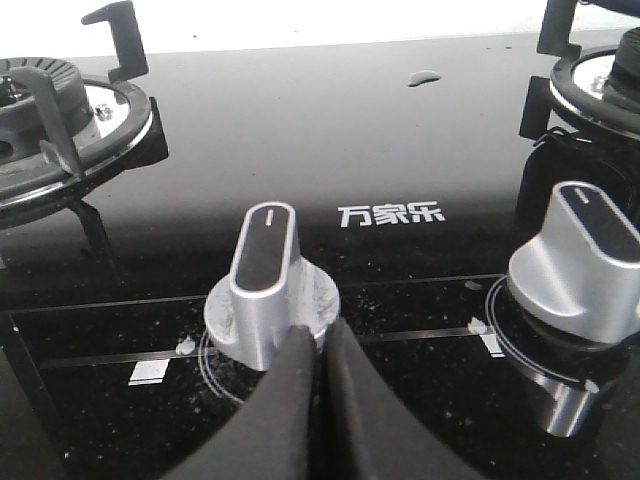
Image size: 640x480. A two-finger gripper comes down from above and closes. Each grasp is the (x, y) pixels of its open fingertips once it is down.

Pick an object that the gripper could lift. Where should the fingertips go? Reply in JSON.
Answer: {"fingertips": [[185, 380], [340, 271]]}

